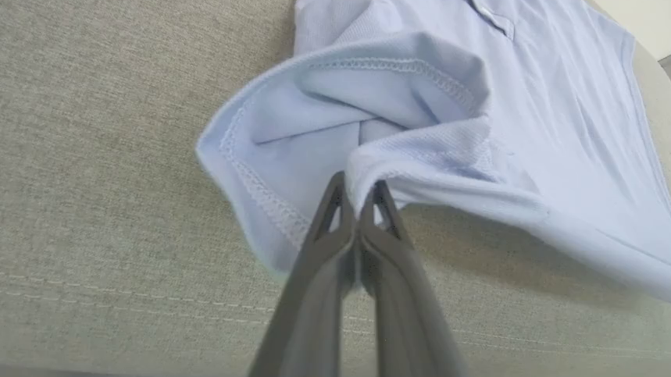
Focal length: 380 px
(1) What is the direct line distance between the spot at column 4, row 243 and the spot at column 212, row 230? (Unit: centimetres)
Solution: About 8.0 cm.
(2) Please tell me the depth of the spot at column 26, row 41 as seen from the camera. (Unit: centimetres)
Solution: About 15.2 cm.
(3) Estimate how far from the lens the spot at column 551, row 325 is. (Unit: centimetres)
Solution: About 31.1 cm.
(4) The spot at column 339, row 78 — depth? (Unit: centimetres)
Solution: About 14.8 cm.
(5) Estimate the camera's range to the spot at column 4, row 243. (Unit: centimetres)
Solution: About 14.8 cm.
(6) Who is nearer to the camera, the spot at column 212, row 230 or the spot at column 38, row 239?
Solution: The spot at column 38, row 239.
